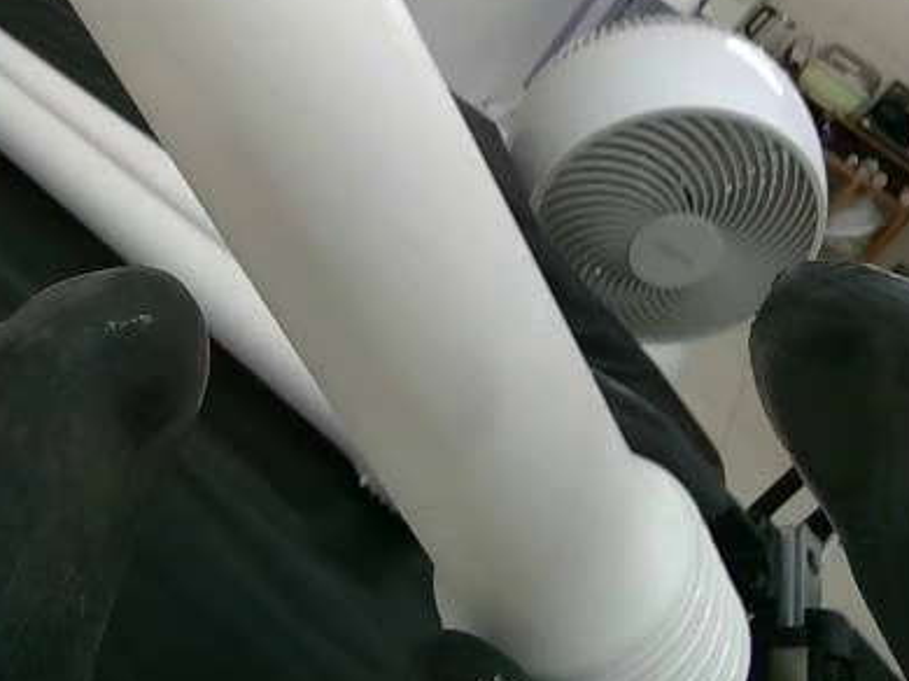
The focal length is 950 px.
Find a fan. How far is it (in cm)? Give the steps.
Pixel: (665, 143)
Edge pixels: (573, 264), (774, 63)
Size in pixels = √((774 - 573)² + (264 - 63)²) = 284 px
Real size ≈ 22.7 cm
Distance from the camera = focal length · real size / size in pixels = 950 · 22.7 / 284 = 75.9 cm
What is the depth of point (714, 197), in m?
0.74
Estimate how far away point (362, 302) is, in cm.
11.9
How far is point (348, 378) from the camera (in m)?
0.13
